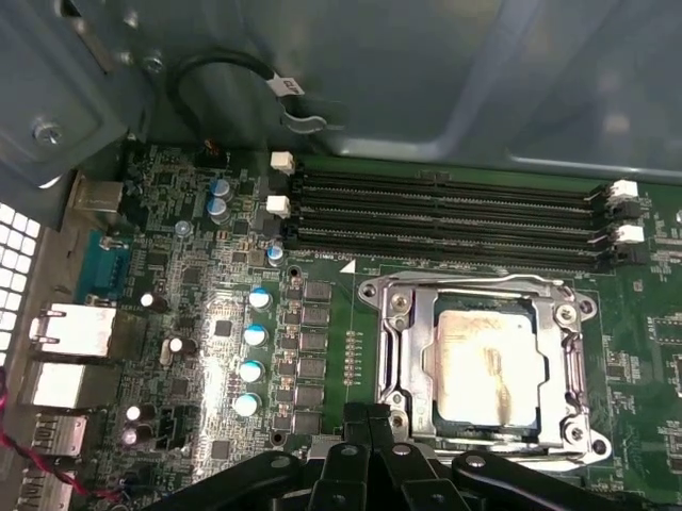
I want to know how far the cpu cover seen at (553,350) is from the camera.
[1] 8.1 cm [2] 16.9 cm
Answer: 2
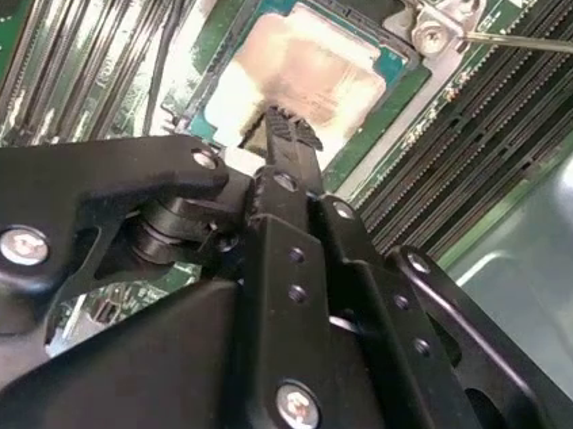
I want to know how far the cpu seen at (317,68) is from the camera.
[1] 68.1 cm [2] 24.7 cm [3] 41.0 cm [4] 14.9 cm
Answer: 4
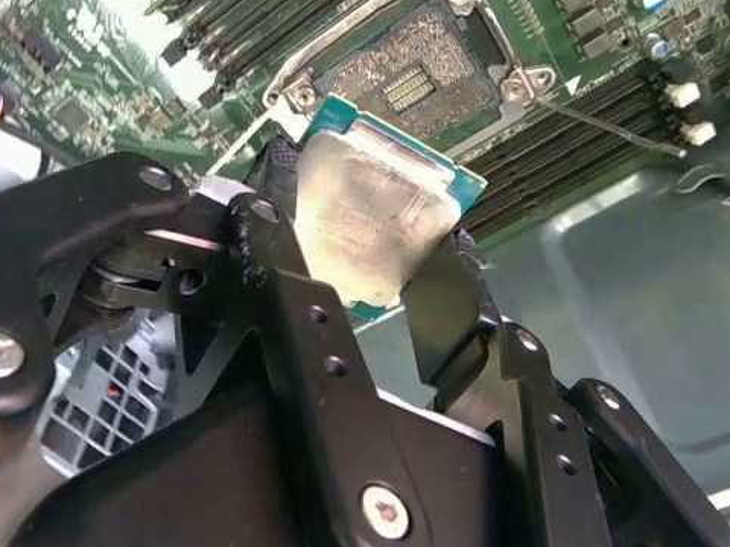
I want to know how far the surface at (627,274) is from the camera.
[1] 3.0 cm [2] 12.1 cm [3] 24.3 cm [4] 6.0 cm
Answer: 3
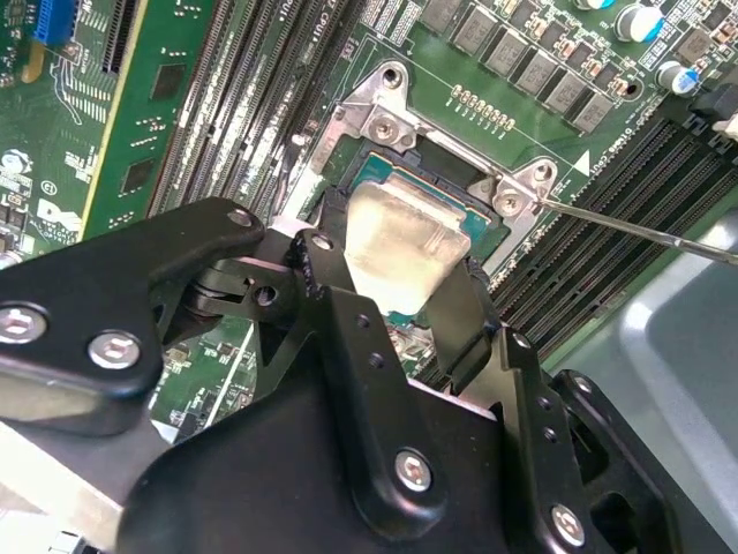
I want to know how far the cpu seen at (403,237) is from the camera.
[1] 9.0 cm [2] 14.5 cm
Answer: 2
